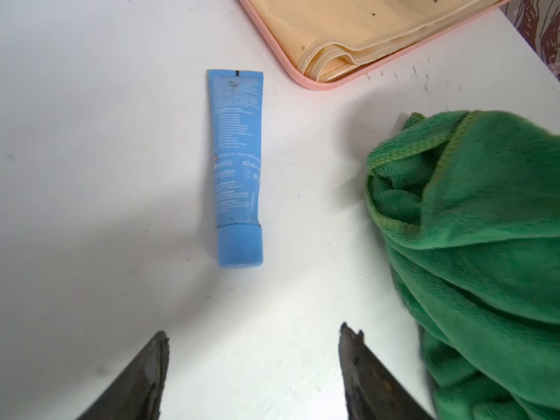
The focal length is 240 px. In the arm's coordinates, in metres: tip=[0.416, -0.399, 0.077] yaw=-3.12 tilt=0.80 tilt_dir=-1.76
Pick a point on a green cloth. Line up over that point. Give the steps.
Green cloth: pixel (480, 236)
Where the gripper would land: (232, 319)
Error right in the picture ≈ 0.111 m
Error up in the picture ≈ 0.040 m
Picture right, in the arm's axes = (cos(yaw), sin(yaw)) = (cos(-3.12), sin(-3.12)) = (-1.000, -0.022)
Picture up, in the arm's axes = (-sin(yaw), cos(yaw)) = (0.022, -1.000)
Move = error right * picture right + error up * picture up = 0.111 * (-1.000, -0.022) + 0.040 * (0.022, -1.000) = (-0.110, -0.042) m
New position = tip + move = (0.416, -0.399) + (-0.110, -0.042) = (0.306, -0.441) m
Distance to move = sqrt((-0.110)^2 + (-0.042)^2) = 0.118 m
Lined up before the move (within 0.02 m)? 0.118 >= 0.02, so no
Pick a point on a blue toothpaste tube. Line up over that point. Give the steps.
Blue toothpaste tube: pixel (237, 163)
Where the gripper would land: (232, 319)
Error right in the picture ≈ -0.002 m
Error up in the picture ≈ 0.092 m
Picture right, in the arm's axes = (cos(yaw), sin(yaw)) = (cos(-3.12), sin(-3.12)) = (-1.000, -0.022)
Picture up, in the arm's axes = (-sin(yaw), cos(yaw)) = (0.022, -1.000)
Move = error right * picture right + error up * picture up = -0.002 * (-1.000, -0.022) + 0.092 * (0.022, -1.000) = (0.004, -0.092) m
New position = tip + move = (0.416, -0.399) + (0.004, -0.092) = (0.420, -0.491) m
Distance to move = sqrt(0.004^2 + (-0.092)^2) = 0.092 m
Lined up before the move (within 0.02 m)? 0.092 >= 0.02, so no
